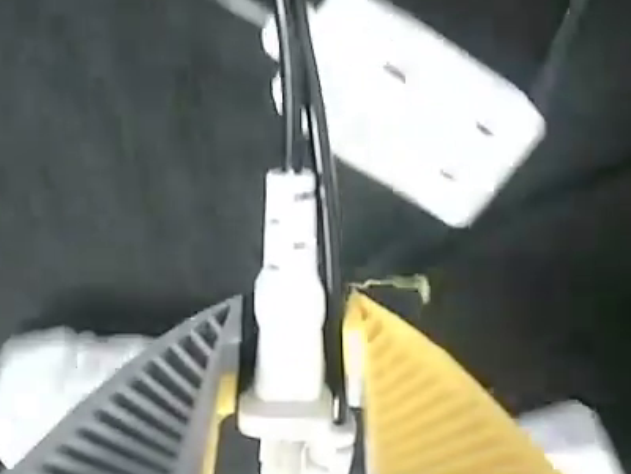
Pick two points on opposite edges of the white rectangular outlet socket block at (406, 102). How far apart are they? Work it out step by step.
Real size ≈ 3.3 cm
Opposite edges: (361, 172), (448, 40)
Size in the image = sqrt((448 - 361)^2 + (172 - 40)^2) = 158 px
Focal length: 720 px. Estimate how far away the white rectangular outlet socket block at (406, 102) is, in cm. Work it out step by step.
Distance from the camera = focal length * real size / size in the image = 720 * 3.3 / 158 = 15.0 cm
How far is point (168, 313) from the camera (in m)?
0.194
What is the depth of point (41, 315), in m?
0.195
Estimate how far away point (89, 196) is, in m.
0.178
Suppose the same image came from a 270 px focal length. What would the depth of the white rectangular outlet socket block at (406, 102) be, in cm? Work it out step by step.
Distance from the camera = focal length * real size / size in the image = 270 * 3.3 / 158 = 5.6 cm
